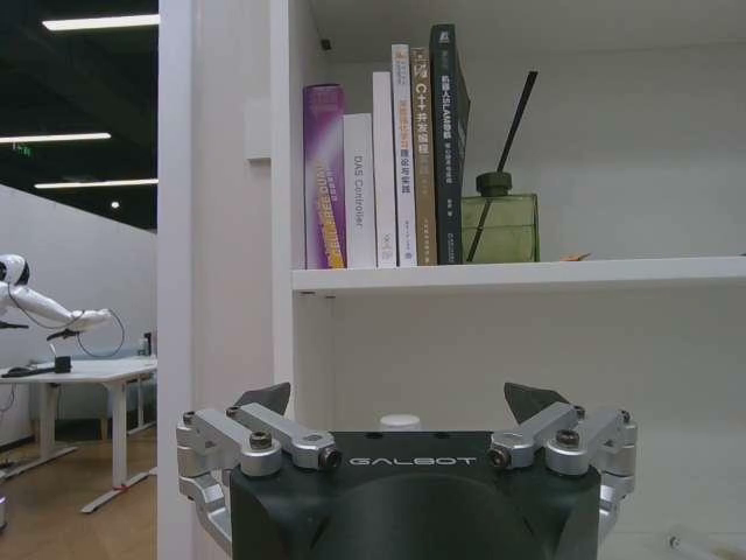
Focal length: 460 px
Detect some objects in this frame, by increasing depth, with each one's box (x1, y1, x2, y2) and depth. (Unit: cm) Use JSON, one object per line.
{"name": "white book", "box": [392, 44, 417, 267], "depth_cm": 46.7}
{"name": "black book", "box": [430, 24, 470, 265], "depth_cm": 47.1}
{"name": "brown book", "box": [410, 48, 437, 266], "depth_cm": 47.2}
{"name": "white book", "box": [373, 72, 396, 268], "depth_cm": 47.3}
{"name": "white book", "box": [344, 113, 376, 268], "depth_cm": 47.9}
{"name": "purple book", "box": [303, 84, 346, 268], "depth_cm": 48.4}
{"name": "green glass bottle", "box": [462, 172, 540, 264], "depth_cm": 51.9}
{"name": "white desk", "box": [0, 358, 157, 513], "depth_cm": 275.5}

